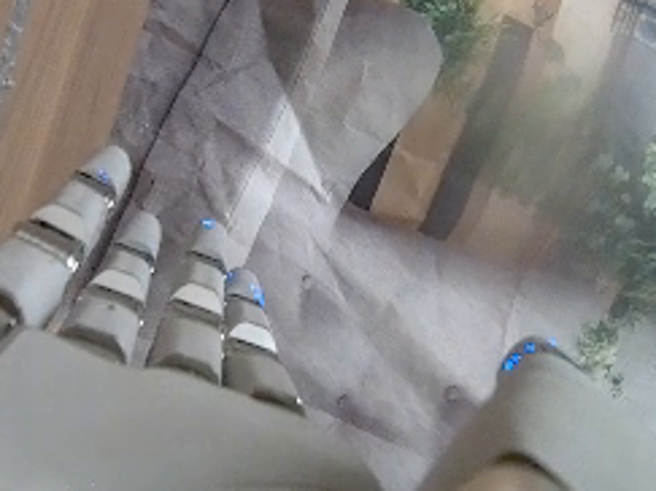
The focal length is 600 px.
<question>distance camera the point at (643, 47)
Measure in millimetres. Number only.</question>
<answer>594</answer>
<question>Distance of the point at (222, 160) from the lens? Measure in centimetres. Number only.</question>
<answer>53.1</answer>
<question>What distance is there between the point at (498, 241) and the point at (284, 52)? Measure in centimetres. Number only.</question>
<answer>25.6</answer>
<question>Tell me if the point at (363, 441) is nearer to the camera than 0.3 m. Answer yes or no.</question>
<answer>No</answer>
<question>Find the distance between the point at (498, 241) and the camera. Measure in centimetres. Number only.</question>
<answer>58.9</answer>
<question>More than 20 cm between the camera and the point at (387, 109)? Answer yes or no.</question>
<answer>Yes</answer>
